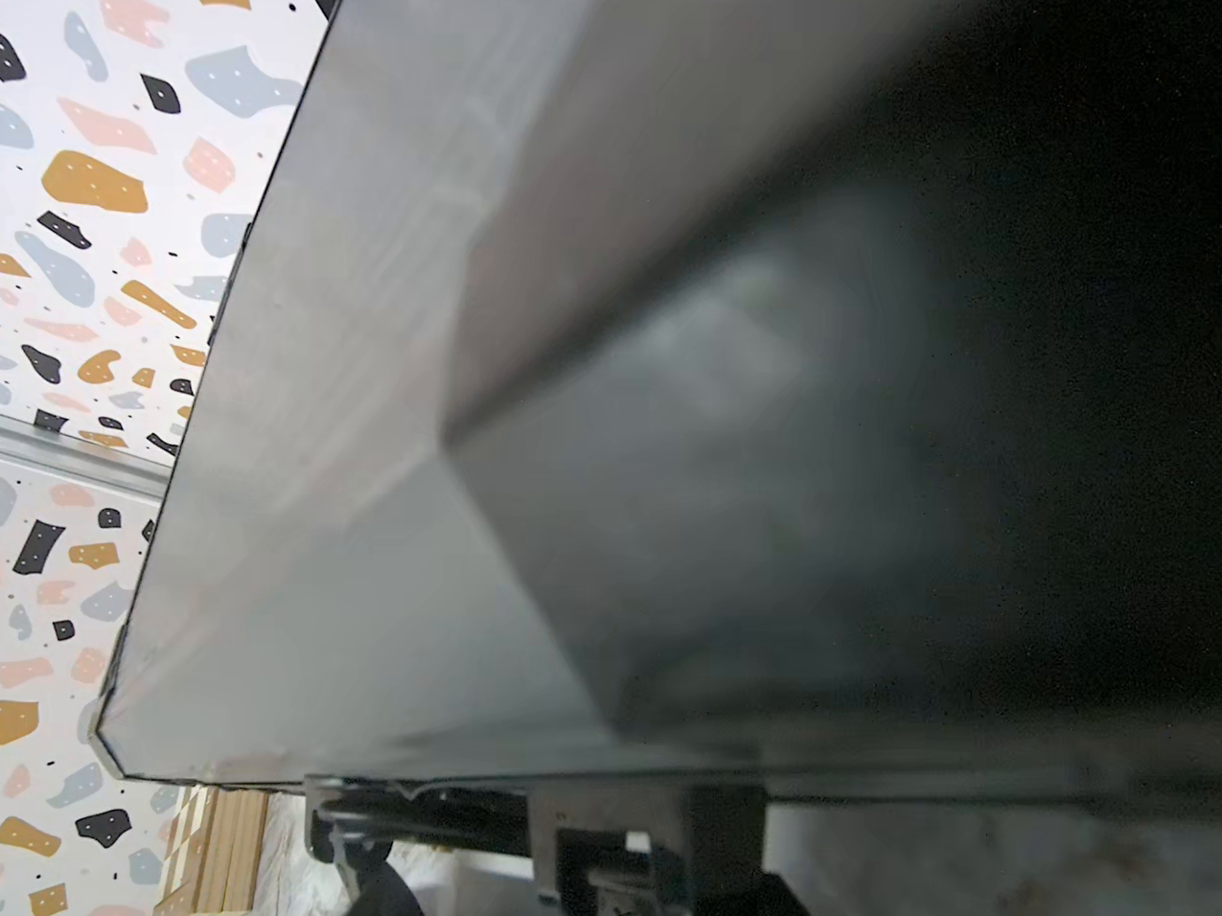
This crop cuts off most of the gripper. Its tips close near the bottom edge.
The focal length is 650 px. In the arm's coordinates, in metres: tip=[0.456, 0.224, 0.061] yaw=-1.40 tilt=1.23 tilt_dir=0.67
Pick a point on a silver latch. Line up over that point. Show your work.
Silver latch: at (603, 858)
Where the gripper would land: (600, 910)
Gap right in the image ≈ 0.002 m
Gap up in the image ≈ 0.007 m
Image right, in the arm's axes = (cos(yaw), sin(yaw)) = (cos(-1.40), sin(-1.40)) = (0.170, -0.985)
Image up, in the arm's axes = (-sin(yaw), cos(yaw)) = (0.985, 0.170)
Move = gap right × image right + gap up × image up = 0.002 × (0.170, -0.985) + 0.007 × (0.985, 0.170) = (0.007, -0.001) m
Goal = tip + move = (0.456, 0.224) + (0.007, -0.001) = (0.463, 0.223) m
Length of the move = √(0.007² + (-0.001)²) = 0.007 m
Already lined up (within 0.02 m)? 0.007 < 0.02, so yes
